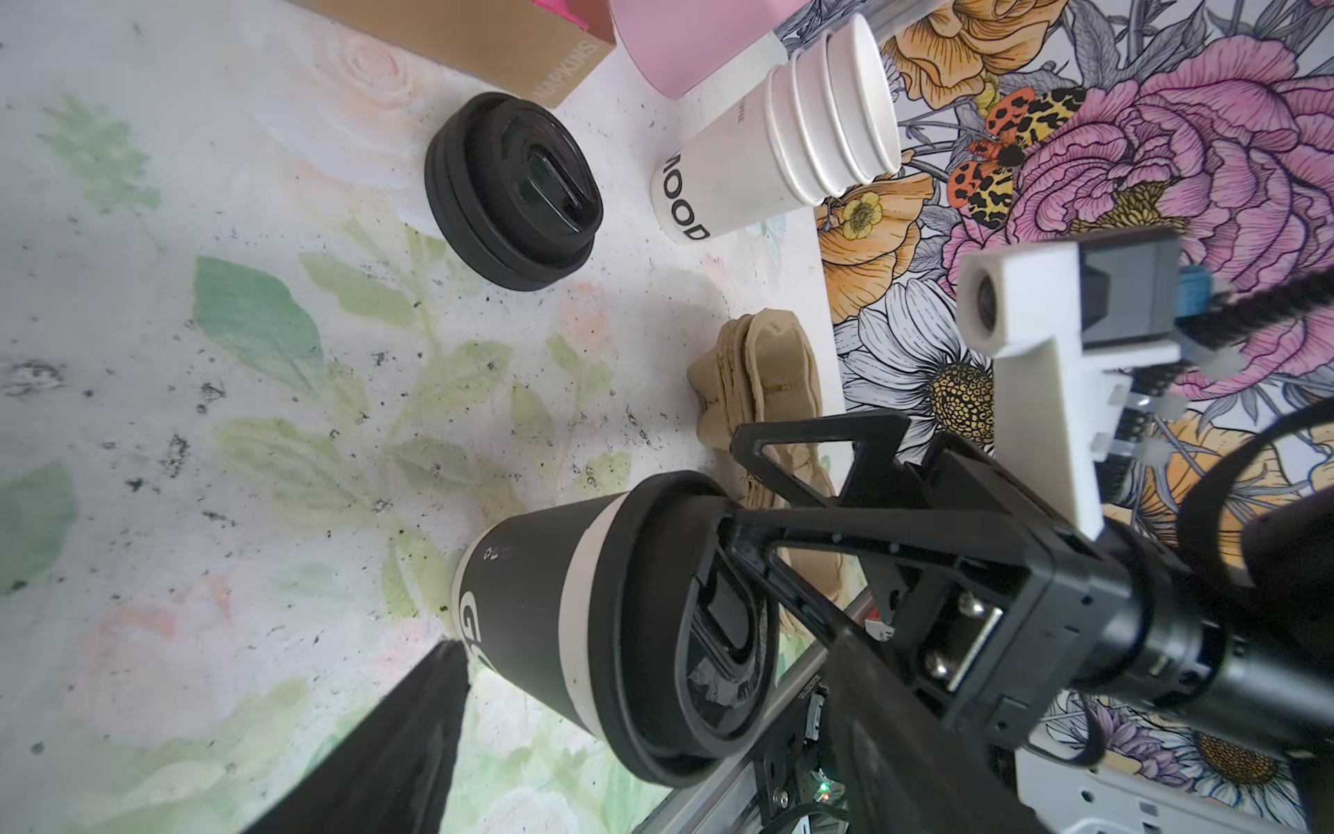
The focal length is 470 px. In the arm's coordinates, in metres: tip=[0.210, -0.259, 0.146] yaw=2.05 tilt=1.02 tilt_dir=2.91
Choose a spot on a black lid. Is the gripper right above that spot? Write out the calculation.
Black lid: pixel (511, 189)
Where the gripper would land: (395, 596)
Gap right in the picture ≈ 0.018 m
Gap up in the picture ≈ 0.167 m
Picture right, in the arm's axes = (cos(yaw), sin(yaw)) = (cos(2.05), sin(2.05)) = (-0.461, 0.887)
Picture up, in the arm's axes = (-sin(yaw), cos(yaw)) = (-0.887, -0.461)
Move = gap right × picture right + gap up × picture up = 0.018 × (-0.461, 0.887) + 0.167 × (-0.887, -0.461) = (-0.156, -0.061) m
New position = tip + move = (0.210, -0.259) + (-0.156, -0.061) = (0.054, -0.320) m
Distance to move = √((-0.156)² + (-0.061)²) = 0.168 m
Lined up (within 0.02 m)? 0.168 ≥ 0.02, so no
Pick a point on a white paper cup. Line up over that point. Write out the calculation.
White paper cup: pixel (863, 102)
Where the gripper would land: (395, 596)
Gap right in the picture ≈ 0.162 m
Gap up in the picture ≈ 0.239 m
Picture right, in the arm's axes = (cos(yaw), sin(yaw)) = (cos(2.05), sin(2.05)) = (-0.461, 0.887)
Picture up, in the arm's axes = (-sin(yaw), cos(yaw)) = (-0.887, -0.461)
Move = gap right × picture right + gap up × picture up = 0.162 × (-0.461, 0.887) + 0.239 × (-0.887, -0.461) = (-0.287, 0.034) m
New position = tip + move = (0.210, -0.259) + (-0.287, 0.034) = (-0.077, -0.225) m
Distance to move = √((-0.287)² + 0.034²) = 0.289 m
Lined up to begin with (within 0.02 m)? 0.289 ≥ 0.02, so no
